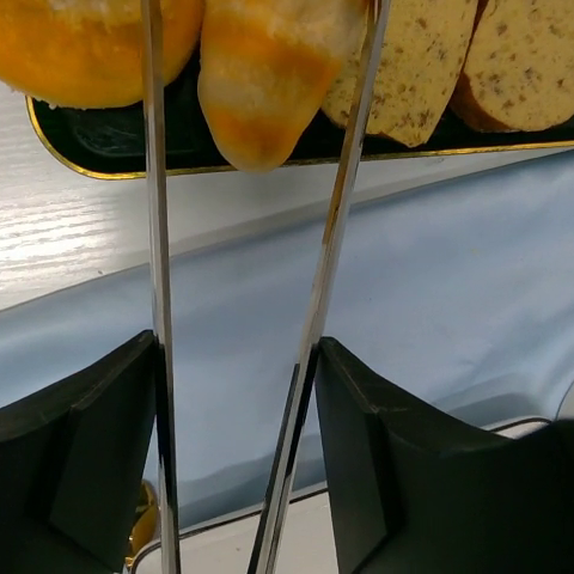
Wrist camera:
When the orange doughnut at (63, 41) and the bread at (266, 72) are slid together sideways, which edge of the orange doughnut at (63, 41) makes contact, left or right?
right
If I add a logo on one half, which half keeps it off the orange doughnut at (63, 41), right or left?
right
